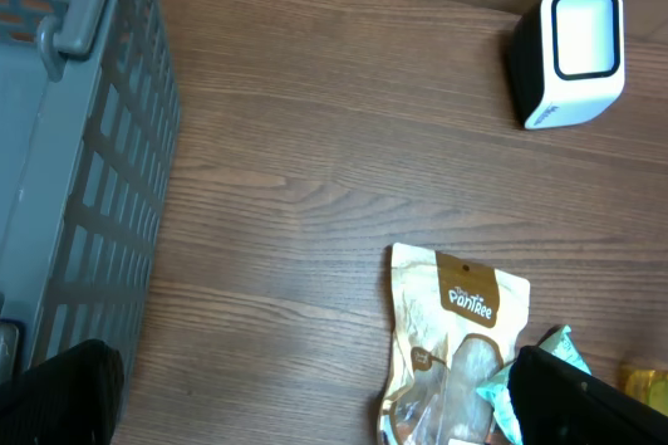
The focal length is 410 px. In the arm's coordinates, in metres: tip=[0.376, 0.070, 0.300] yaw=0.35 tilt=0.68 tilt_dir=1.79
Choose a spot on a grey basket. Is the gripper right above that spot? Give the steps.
Grey basket: pixel (4, 156)
Spot straight below the gripper: (277, 324)
Error right in the image ~ -0.263 m
Error up in the image ~ 0.154 m
Image right, in the arm's axes = (cos(yaw), sin(yaw)) = (cos(0.35), sin(0.35)) = (0.939, 0.343)
Image up, in the arm's axes = (-sin(yaw), cos(yaw)) = (-0.343, 0.939)
Move = error right * image right + error up * image up = -0.263 * (0.939, 0.343) + 0.154 * (-0.343, 0.939) = (-0.300, 0.054) m
Target = tip + move = (0.376, 0.070) + (-0.300, 0.054) = (0.076, 0.124) m
Distance to move = sqrt((-0.300)**2 + 0.054**2) = 0.305 m
Lined up (within 0.02 m)? 0.305 >= 0.02, so no
